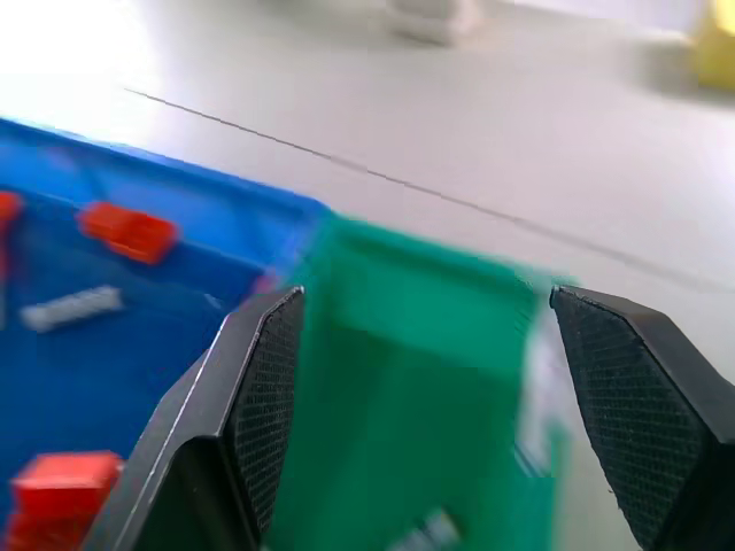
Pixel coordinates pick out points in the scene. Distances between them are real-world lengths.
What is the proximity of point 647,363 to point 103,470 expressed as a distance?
0.182m

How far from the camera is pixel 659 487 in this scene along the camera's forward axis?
6.3 centimetres

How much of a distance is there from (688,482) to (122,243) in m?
0.277

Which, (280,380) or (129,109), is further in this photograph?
(129,109)

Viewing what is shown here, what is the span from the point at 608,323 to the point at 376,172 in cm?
26.9

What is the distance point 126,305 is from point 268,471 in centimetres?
21.8

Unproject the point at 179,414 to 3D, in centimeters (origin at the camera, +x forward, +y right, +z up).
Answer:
(5.8, -2.4, -1.8)

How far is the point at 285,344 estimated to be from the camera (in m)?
0.083

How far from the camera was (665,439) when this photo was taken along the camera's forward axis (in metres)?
0.062

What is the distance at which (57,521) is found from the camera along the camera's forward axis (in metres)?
0.163

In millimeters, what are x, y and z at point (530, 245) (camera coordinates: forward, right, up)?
(291, 109, 19)

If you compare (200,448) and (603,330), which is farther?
(603,330)

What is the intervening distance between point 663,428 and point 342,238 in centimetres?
15.5

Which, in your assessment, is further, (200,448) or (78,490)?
(78,490)

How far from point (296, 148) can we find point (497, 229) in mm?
162

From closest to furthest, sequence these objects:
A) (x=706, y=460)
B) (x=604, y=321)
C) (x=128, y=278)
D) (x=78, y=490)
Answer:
(x=706, y=460) < (x=604, y=321) < (x=78, y=490) < (x=128, y=278)

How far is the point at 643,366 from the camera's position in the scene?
67 mm

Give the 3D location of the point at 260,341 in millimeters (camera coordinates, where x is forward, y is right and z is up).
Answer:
(69, -16, -10)

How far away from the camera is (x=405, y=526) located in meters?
0.178

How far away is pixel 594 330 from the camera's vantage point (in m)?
0.083

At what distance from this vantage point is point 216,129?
14.48 inches

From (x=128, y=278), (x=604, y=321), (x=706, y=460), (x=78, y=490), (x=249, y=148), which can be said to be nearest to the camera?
(x=706, y=460)

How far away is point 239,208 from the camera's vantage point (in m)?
0.238
